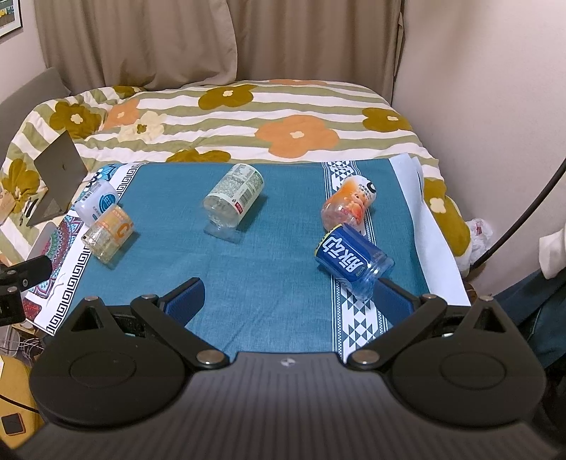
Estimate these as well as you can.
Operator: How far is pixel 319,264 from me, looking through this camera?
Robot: 333 mm
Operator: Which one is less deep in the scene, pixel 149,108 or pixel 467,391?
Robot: Pixel 467,391
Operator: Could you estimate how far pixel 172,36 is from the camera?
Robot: 1103 mm
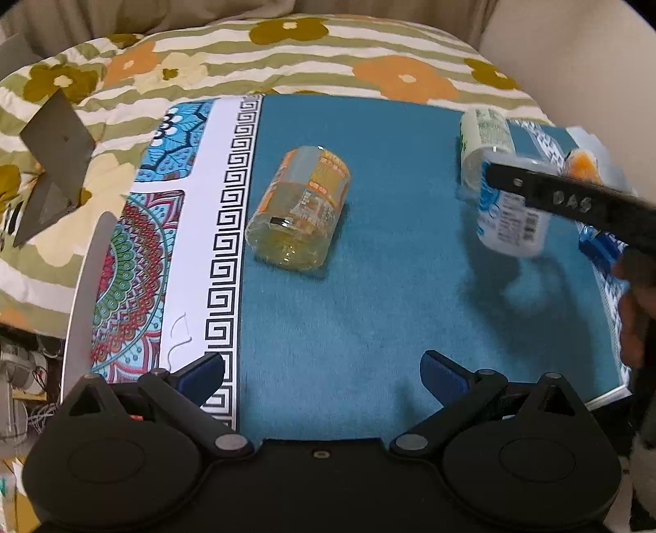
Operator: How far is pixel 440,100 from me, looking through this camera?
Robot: 642 mm
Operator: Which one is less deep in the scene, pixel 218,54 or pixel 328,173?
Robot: Pixel 328,173
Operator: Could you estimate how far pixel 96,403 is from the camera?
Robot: 75 mm
